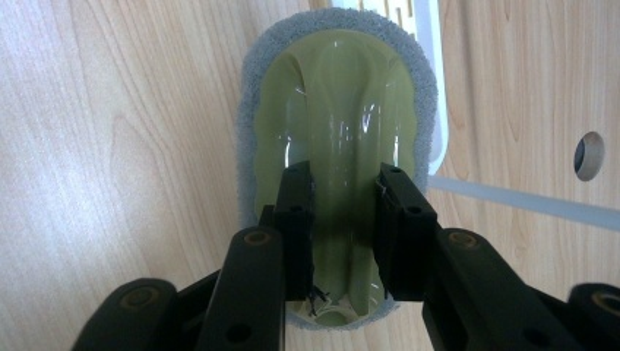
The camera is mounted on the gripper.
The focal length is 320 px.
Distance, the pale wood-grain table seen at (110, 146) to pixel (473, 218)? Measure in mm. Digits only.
265

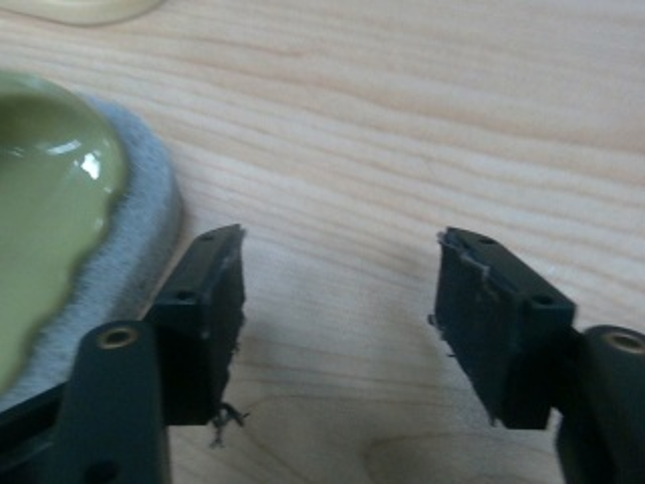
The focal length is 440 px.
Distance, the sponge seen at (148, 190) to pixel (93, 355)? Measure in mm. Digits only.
63

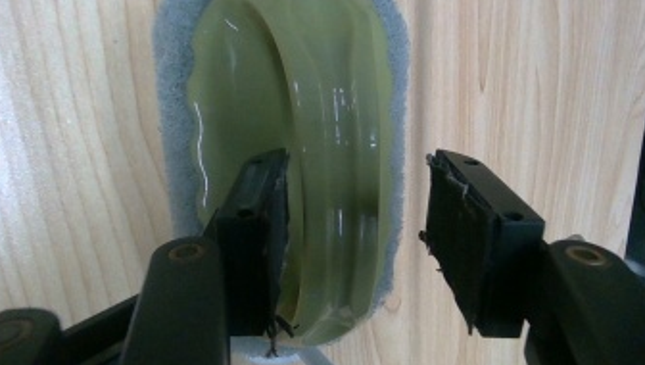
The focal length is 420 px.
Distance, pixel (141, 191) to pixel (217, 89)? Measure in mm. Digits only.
68

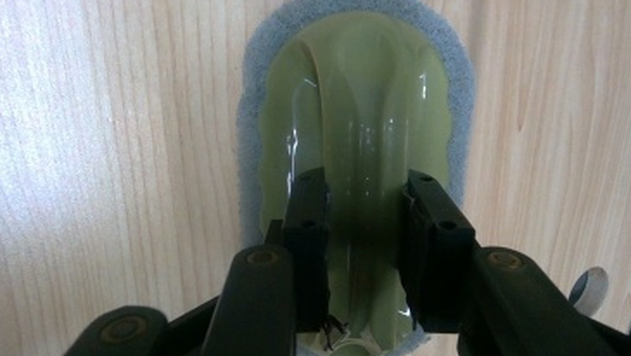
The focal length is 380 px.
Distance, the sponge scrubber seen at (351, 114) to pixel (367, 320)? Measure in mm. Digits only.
53

